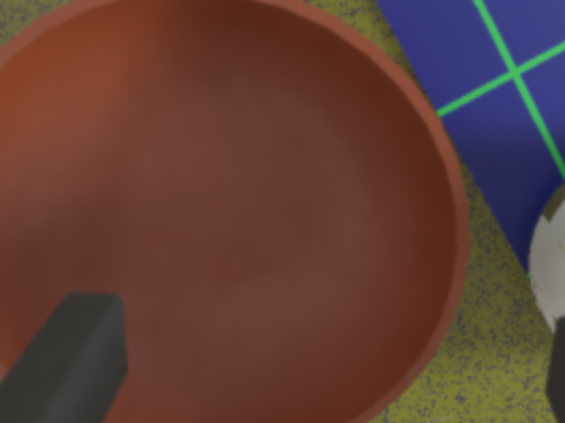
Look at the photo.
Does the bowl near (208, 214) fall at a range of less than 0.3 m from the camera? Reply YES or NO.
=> YES.
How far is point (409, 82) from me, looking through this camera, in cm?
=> About 13.7 cm.
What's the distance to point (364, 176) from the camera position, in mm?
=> About 178 mm.
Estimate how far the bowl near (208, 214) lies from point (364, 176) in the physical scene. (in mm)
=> About 47 mm.
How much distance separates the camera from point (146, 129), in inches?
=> About 7.1 in.
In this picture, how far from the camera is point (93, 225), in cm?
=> About 19.1 cm.
